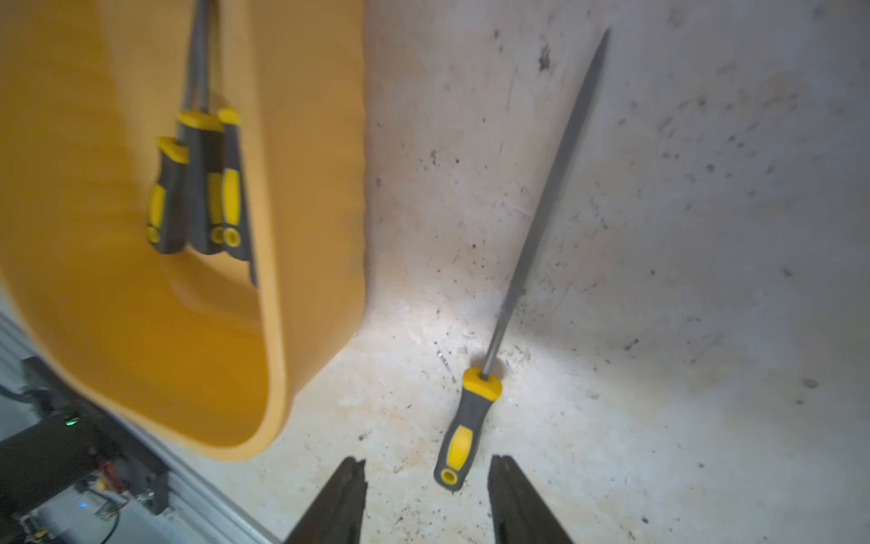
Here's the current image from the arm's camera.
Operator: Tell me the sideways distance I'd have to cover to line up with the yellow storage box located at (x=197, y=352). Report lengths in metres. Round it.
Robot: Best guess: 0.12 m left.
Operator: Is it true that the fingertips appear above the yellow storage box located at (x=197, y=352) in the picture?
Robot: No.
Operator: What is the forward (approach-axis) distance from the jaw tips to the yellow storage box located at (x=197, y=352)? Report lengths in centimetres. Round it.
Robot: I'd say 7 cm.
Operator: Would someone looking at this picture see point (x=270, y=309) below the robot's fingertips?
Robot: No.
